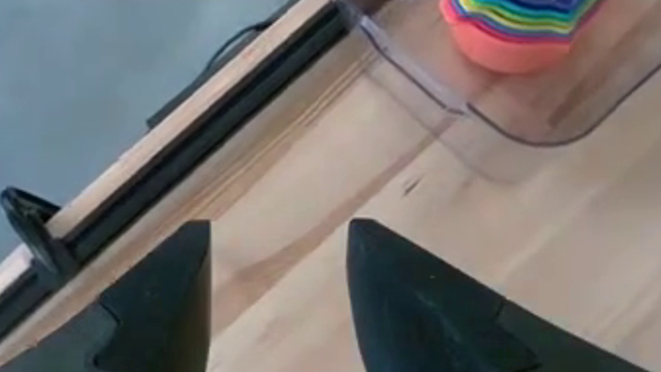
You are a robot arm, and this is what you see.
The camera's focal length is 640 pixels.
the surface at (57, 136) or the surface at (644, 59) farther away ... surface at (57, 136)
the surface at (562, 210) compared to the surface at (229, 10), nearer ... surface at (562, 210)
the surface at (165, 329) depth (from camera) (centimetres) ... 6.6
